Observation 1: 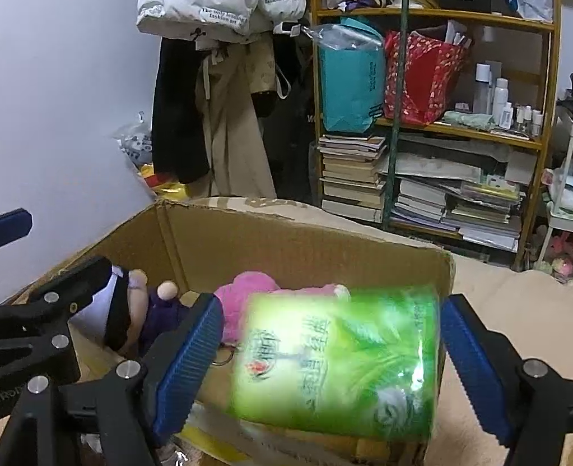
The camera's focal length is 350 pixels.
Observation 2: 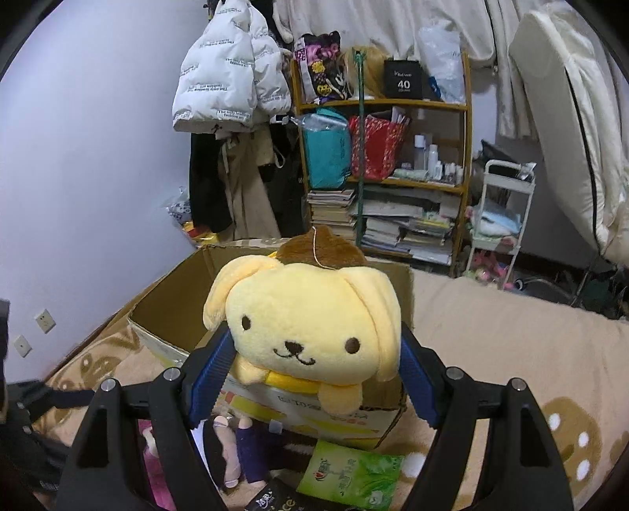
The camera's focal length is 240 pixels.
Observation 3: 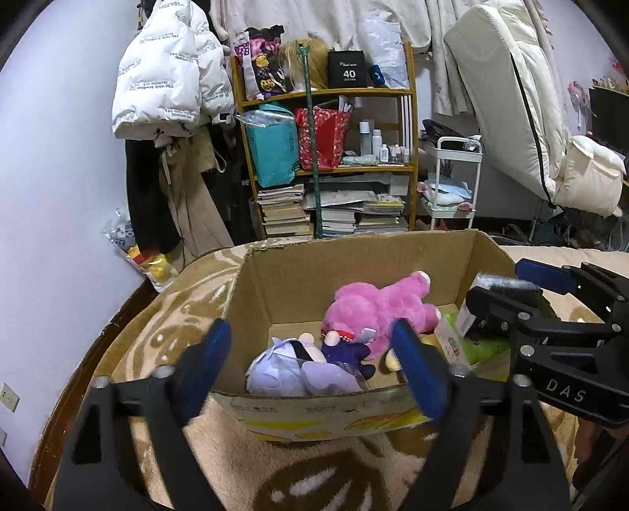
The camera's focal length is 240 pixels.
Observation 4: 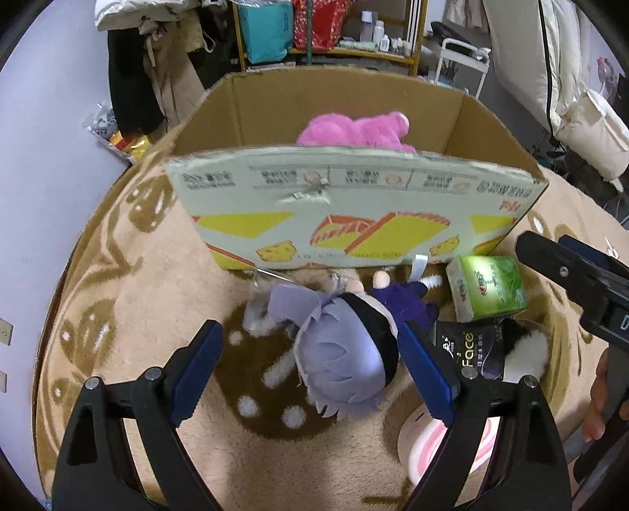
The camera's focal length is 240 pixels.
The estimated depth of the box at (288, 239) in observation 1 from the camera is 0.255 meters.
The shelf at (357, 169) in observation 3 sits 0.918 meters from the camera.
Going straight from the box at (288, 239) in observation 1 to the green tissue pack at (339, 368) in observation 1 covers 0.166 meters.
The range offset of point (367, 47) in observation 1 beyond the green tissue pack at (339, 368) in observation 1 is 0.711 meters.
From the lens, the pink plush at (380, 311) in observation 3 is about 0.210 meters away.
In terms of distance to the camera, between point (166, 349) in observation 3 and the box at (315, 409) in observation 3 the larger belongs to point (166, 349) in observation 3.
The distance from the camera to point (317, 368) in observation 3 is 0.152 meters.
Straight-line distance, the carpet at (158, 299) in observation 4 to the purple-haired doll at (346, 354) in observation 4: 0.170 meters.
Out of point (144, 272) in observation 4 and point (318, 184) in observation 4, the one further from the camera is point (144, 272) in observation 4.
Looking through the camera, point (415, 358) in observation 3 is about 0.080 meters away.
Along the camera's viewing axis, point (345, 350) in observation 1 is 0.096 meters out.
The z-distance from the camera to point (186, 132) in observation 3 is 0.745 meters.
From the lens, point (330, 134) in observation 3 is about 0.846 meters away.
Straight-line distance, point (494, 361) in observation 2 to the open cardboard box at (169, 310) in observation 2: 0.400 meters.
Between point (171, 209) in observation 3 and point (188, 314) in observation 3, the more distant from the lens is point (171, 209) in observation 3.
